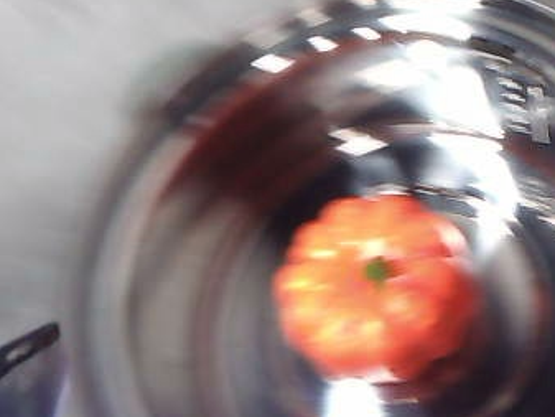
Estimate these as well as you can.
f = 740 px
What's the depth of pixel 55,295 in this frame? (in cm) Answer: Close to 49.2 centimetres.
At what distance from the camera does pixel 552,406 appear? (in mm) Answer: About 312 millimetres from the camera.
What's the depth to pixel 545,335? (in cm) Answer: Estimated at 32.6 centimetres.
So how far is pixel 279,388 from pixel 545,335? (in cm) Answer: Straight line: 12.7 centimetres.
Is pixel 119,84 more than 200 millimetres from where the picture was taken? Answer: Yes.
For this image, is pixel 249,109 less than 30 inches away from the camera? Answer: Yes.
